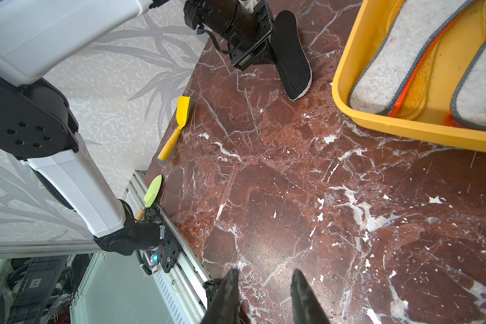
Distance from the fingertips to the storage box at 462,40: 36.8 cm.
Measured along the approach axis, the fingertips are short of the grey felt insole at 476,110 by 15.2 cm.
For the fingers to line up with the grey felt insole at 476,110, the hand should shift 23.4 cm to the right.
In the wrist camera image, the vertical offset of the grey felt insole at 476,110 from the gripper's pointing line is 4.9 cm up.
